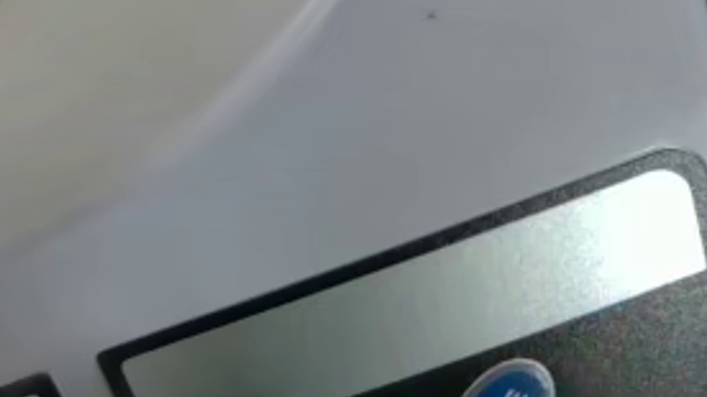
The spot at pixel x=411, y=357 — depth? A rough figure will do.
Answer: 9 cm
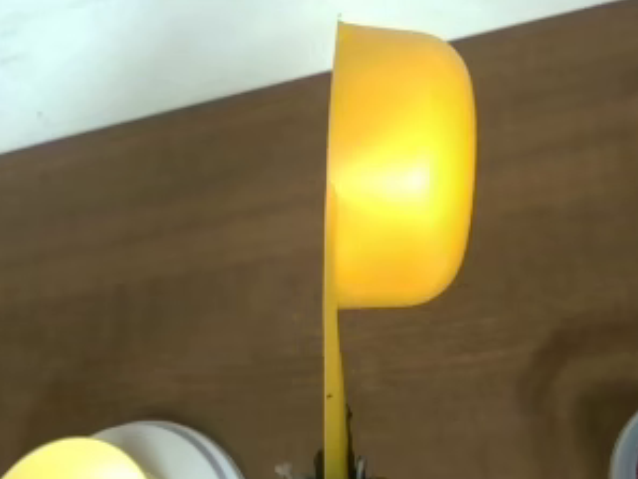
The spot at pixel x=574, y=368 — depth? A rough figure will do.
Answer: 39 cm
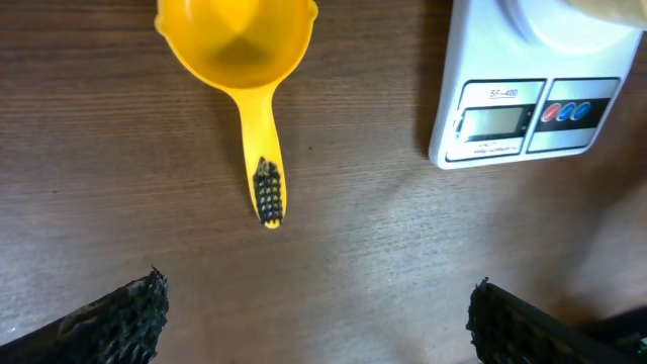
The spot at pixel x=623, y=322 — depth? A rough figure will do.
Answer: 44 cm
